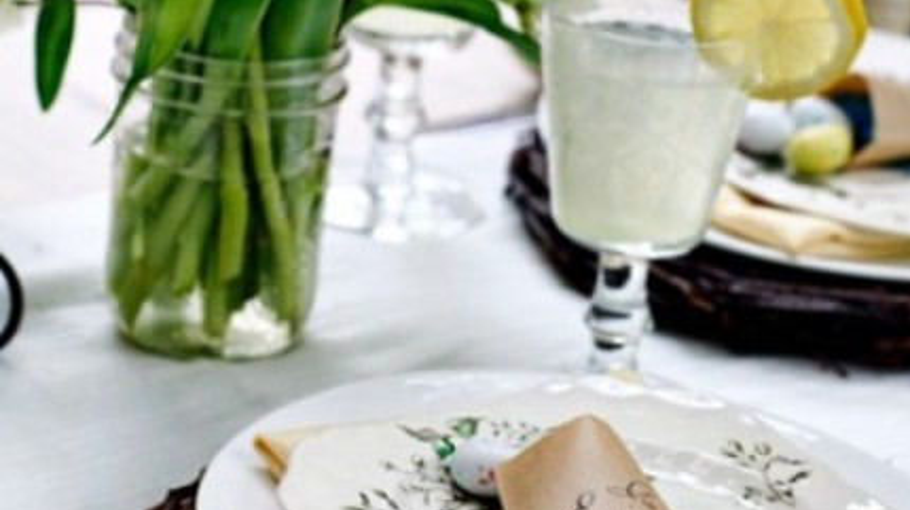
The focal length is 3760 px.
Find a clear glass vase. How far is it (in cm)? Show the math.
Pixel: (221, 202)
Edges: (191, 354), (250, 62)
Span in the image = √((250 − 191)² + (354 − 62)²) = 298 px
True span ≈ 12.1 cm
Depth = focal length × true span / span in the image = 3760 × 12.1 / 298 = 152.7 cm
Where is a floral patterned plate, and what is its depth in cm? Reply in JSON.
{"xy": [712, 481], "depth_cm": 141.3}
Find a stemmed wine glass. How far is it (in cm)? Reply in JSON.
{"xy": [633, 134], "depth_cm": 149.9}
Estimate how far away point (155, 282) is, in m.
1.535
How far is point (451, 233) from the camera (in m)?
1.718
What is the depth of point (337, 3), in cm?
151.7
